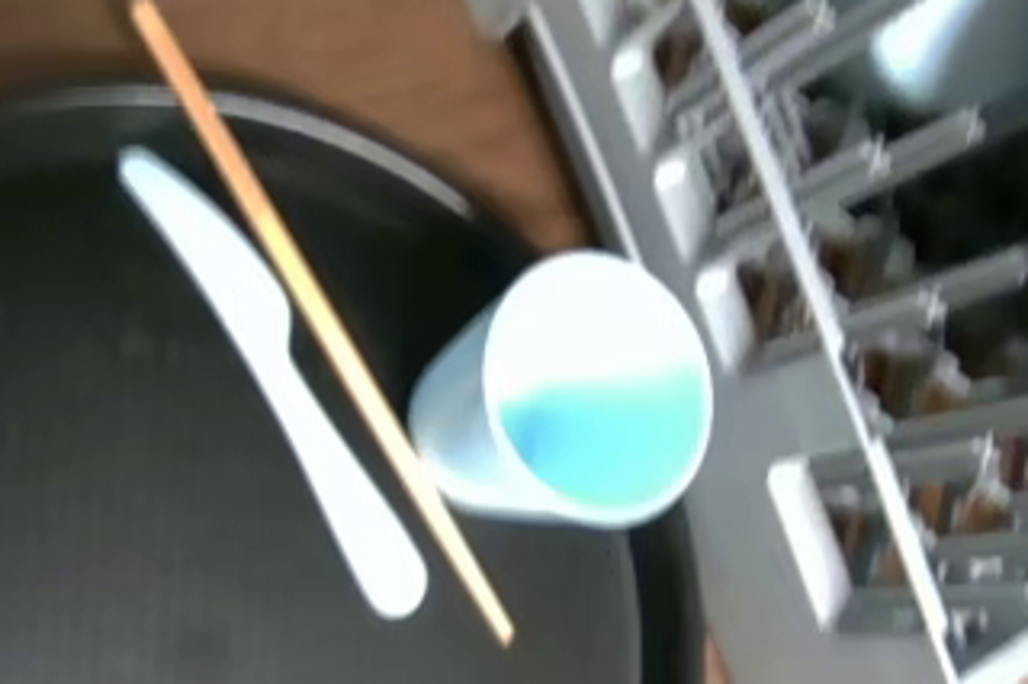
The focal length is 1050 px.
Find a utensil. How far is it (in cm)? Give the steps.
Pixel: (226, 268)
Edges: (156, 158), (417, 604)
Size in pixels = sqrt((417 - 156)^2 + (604 - 158)^2) = 517 px
Real size ≈ 17.0 cm
Depth = focal length * real size / size in pixels = 1050 * 17.0 / 517 = 34.5 cm
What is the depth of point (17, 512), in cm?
31.4
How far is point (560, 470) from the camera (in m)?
0.352
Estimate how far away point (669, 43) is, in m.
0.342
